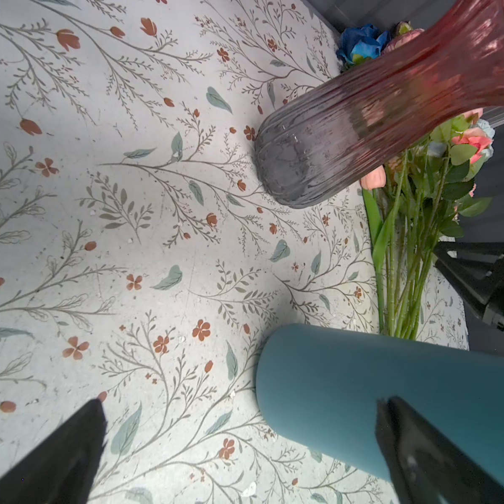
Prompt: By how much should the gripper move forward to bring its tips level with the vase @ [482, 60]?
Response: about 12.9 cm

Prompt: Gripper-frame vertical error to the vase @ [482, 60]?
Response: 10.7 cm up

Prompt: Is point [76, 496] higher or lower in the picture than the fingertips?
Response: lower

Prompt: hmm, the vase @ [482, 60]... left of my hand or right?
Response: right

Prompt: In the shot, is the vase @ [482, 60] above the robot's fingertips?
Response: yes

